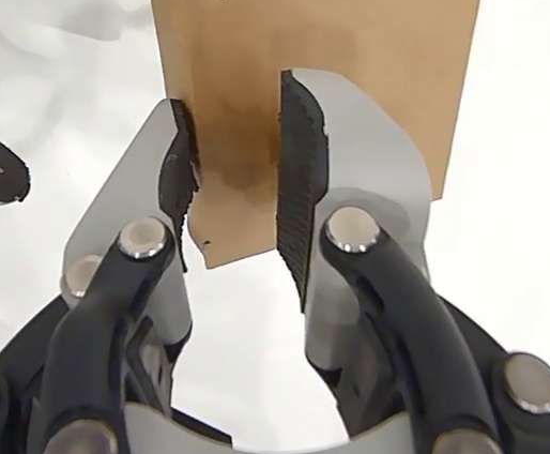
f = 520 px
Input: I want to know how far the surface at <260, 398> is from the surface at <409, 105>. [centimeters] Digits only.
Output: 32.1
Input: What distance is the surface at <409, 105> from the camera at (centimeters)? Digits only.
Output: 13.5
Input: Tell me the distance between the camera and the surface at <483, 140>. [centimeters] Digits only.
Output: 25.3
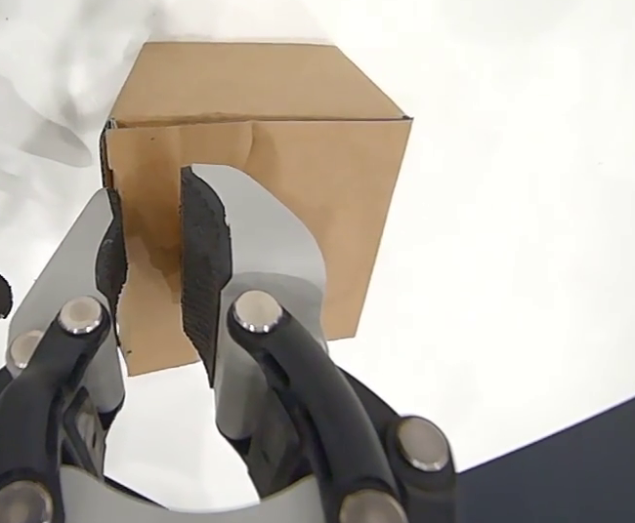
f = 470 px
Input: I want to know how far the surface at <460, 424> is from the surface at <345, 382>. [centimeters] Digits only.
Output: 33.4
Input: What distance is the surface at <295, 233> from the camera at (centimeters)? Digits only.
Output: 10.0
Input: Tell me the distance between the camera and the surface at <345, 382>. [centimeters] Digits only.
Output: 8.1
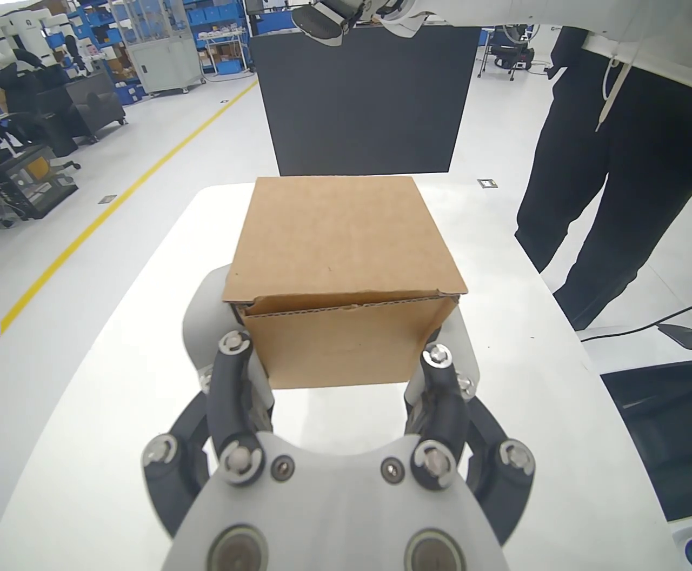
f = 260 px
Input: I want to know how far the surface at <194, 149> is from the surface at <334, 369>. [centimeters] Digits only.
Output: 334.6
Input: What distance is the surface at <494, 359> from the camera at (centimeters)? Digits only.
Output: 27.2
Input: Tell me the distance between the camera and the surface at <333, 20>. [centimeters] Digits only.
Output: 27.2
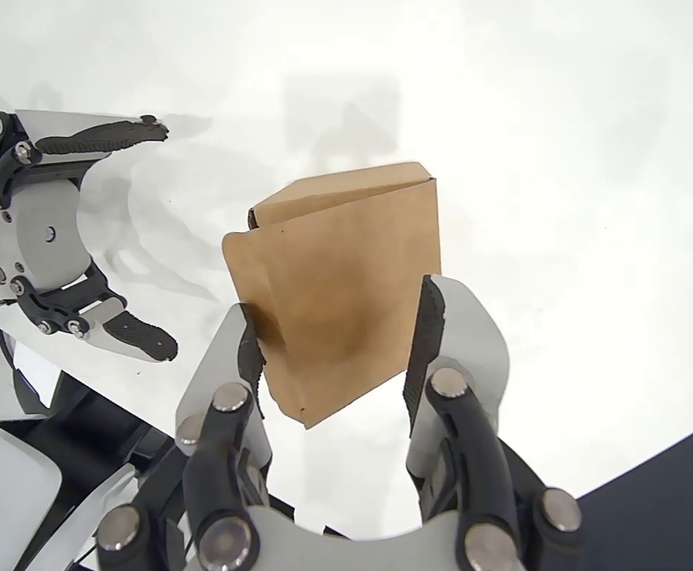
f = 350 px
Input: I want to know how far the surface at <451, 473> is from the surface at <589, 422>. [centimeters] Digits only.
Output: 29.0
Input: What distance is the surface at <208, 265> from the camera at (centimeters)? Digits only.
Output: 26.3
Input: Tell me the distance between the camera and the surface at <589, 422>. [centimeters] Digits only.
Output: 27.4
